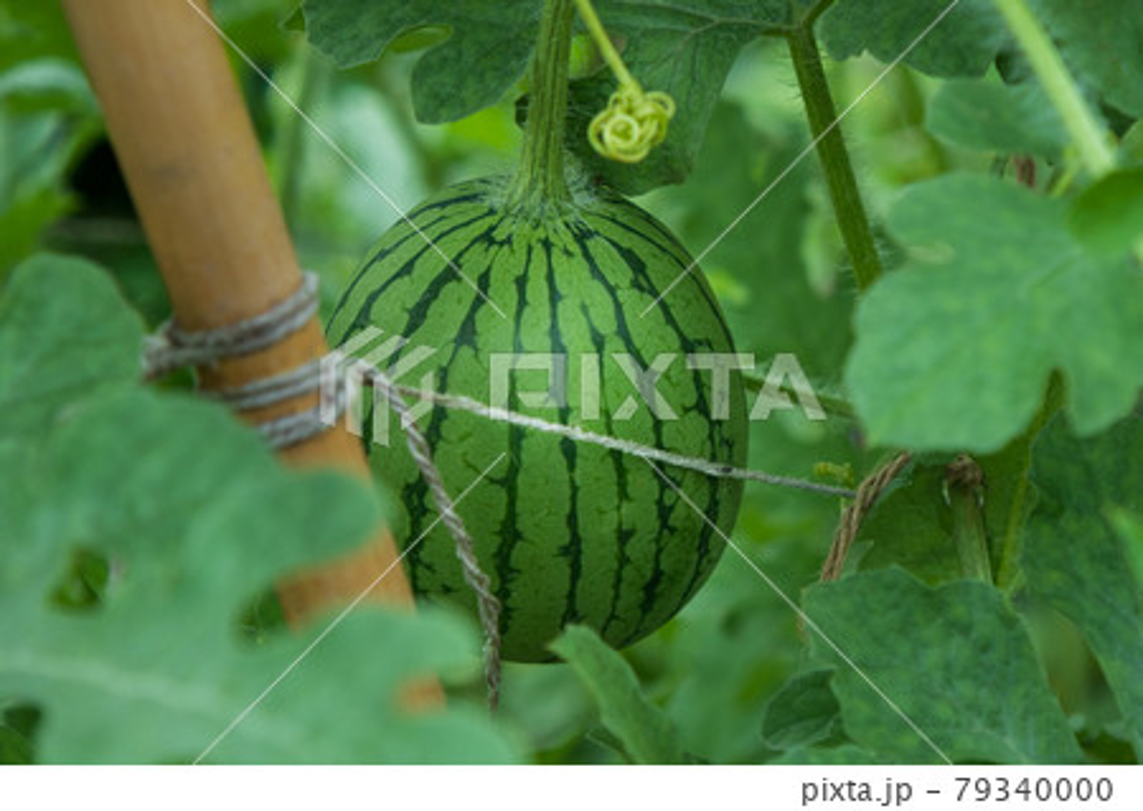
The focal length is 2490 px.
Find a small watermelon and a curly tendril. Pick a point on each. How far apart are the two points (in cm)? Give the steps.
Small watermelon: at (552, 481), depth ≈ 66.6 cm
Curly tendril: at (631, 123), depth ≈ 65.1 cm
Offset in the image plane ≈ 9.7 cm
Depth offset = 66.6 − 65.1 = 1.5 cm
Straight-line distance = √(offset in the image plane² + depth offset²) = √(9.7² + 1.5²) = 9.8 cm
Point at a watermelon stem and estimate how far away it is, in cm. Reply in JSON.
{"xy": [834, 156], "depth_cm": 72.9}
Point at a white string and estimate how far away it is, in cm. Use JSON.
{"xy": [600, 441], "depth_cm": 65.8}
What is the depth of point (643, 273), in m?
0.68
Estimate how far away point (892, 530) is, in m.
0.73
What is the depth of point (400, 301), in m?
0.68
